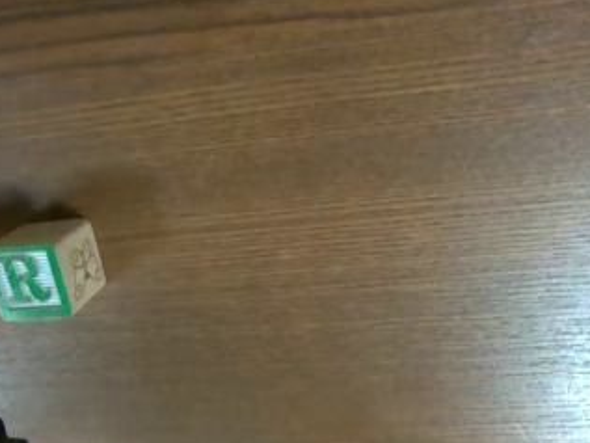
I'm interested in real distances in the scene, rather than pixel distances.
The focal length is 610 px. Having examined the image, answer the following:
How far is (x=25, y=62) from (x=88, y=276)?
0.085 meters

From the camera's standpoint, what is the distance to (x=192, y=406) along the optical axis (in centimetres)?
27.2

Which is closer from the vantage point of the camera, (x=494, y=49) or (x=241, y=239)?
(x=494, y=49)

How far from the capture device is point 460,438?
26.1 cm

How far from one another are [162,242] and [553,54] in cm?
16.3

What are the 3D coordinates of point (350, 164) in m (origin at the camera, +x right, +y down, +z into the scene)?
(0.021, -0.021, 0.228)

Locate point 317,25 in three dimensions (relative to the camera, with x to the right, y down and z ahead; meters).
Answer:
(0.008, -0.069, 0.214)

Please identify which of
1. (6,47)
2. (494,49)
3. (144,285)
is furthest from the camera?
(144,285)

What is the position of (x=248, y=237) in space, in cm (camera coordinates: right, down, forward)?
(-1.8, 0.6, 24.3)

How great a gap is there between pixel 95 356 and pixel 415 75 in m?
0.182

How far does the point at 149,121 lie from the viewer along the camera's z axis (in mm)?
232

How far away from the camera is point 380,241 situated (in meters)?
0.237

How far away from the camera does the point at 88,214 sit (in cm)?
24.8

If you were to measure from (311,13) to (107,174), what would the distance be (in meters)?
0.101

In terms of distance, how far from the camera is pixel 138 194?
243 millimetres

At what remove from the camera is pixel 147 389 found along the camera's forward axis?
272 mm

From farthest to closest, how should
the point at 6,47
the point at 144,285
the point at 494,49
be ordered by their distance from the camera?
the point at 144,285, the point at 6,47, the point at 494,49

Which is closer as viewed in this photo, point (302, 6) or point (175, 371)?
point (302, 6)

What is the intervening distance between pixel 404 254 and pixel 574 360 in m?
0.084

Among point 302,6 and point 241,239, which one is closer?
point 302,6

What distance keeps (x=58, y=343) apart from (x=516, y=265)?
19.9cm

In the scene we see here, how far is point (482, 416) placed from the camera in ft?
0.841

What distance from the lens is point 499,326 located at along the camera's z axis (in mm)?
242
